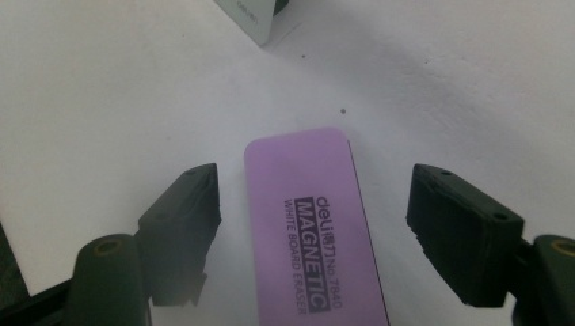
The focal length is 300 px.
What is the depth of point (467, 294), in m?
0.07
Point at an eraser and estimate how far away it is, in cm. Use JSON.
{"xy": [316, 268], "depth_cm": 12.2}
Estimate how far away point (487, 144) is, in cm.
16.2
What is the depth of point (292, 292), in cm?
12.0
